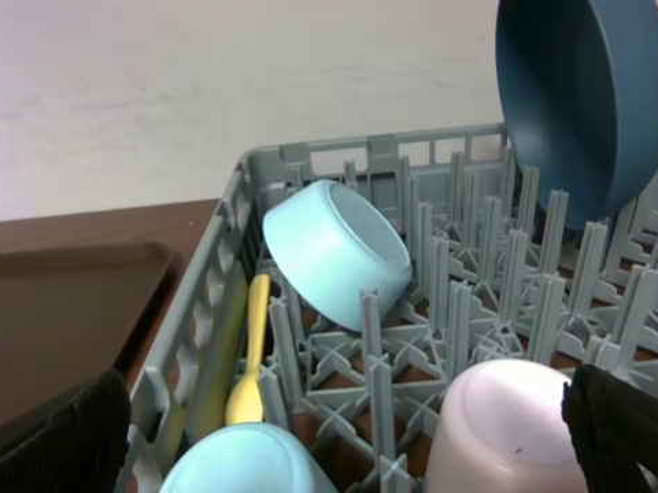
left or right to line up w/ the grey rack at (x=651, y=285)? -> Right, no doubt.
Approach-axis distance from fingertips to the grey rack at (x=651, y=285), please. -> 15 centimetres along the approach axis.
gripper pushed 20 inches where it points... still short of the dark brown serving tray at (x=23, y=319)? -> no
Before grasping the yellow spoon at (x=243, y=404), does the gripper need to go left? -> yes
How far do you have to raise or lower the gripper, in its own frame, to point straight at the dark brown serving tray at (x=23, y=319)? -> The gripper should go 17 centimetres down.
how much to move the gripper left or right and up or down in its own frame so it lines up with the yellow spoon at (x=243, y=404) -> The gripper should go 6 centimetres to the left and 14 centimetres down.
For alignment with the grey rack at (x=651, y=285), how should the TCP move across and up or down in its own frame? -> The in-plane displacement from the gripper axis to the grey rack at (x=651, y=285) amounts to 18 centimetres to the right and 5 centimetres down.
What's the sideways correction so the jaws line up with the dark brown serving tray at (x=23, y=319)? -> I'd say 30 centimetres to the left.
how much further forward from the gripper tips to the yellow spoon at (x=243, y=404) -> 14 centimetres more.
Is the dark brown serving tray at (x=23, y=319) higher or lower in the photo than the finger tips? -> The dark brown serving tray at (x=23, y=319) is higher in the photo.
